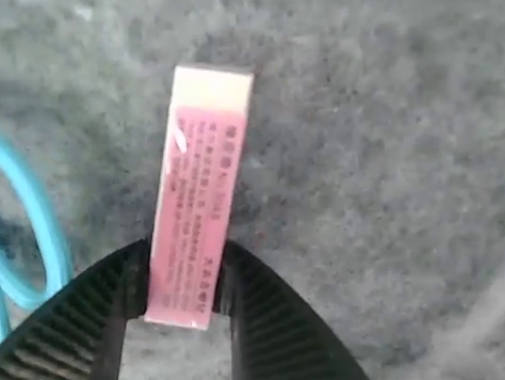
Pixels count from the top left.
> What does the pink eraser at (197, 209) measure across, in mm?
16
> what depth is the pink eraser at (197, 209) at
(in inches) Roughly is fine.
4
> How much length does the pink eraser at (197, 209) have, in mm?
62
